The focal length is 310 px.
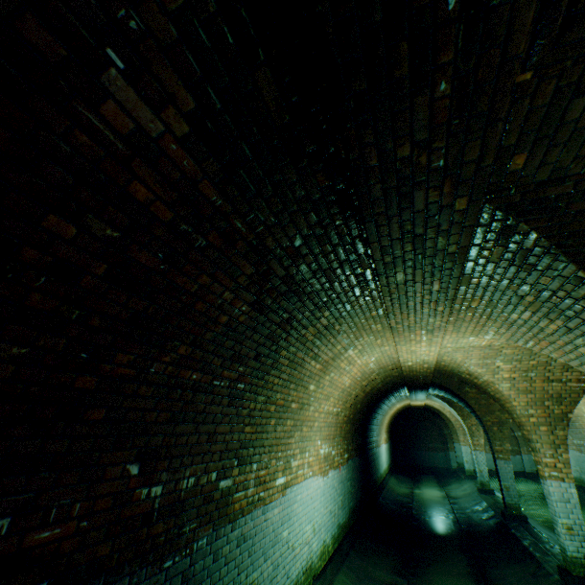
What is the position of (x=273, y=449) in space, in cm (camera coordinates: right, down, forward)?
(-27, 231, 447)

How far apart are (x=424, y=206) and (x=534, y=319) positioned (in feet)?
8.57

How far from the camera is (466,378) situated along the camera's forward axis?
8162 mm

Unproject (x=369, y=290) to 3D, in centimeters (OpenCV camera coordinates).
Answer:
(95, -2, 374)

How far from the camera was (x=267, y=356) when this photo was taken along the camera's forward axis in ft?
11.9

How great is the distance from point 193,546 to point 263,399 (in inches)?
62.7

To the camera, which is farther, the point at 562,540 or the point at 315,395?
the point at 562,540

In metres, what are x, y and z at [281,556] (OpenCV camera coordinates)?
(-0.16, 3.87, 4.43)

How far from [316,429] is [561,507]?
5302 mm

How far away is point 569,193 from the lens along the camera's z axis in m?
2.15

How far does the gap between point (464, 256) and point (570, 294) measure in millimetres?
1115

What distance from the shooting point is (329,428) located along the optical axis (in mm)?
7232

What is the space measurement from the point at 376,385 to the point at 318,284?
7400mm

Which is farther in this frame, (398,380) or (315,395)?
(398,380)

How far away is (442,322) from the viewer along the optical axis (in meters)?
4.56

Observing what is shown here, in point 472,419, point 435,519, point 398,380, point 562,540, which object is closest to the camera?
point 562,540

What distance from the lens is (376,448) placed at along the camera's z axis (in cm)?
1539

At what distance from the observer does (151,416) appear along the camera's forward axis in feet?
7.84

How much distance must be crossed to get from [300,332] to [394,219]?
199 cm

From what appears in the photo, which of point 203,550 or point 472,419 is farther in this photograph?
point 472,419

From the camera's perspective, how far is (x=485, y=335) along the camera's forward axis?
4.83 meters

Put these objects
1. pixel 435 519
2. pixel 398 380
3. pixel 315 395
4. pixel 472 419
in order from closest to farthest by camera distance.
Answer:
pixel 315 395
pixel 398 380
pixel 435 519
pixel 472 419

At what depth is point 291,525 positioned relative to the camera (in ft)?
16.0
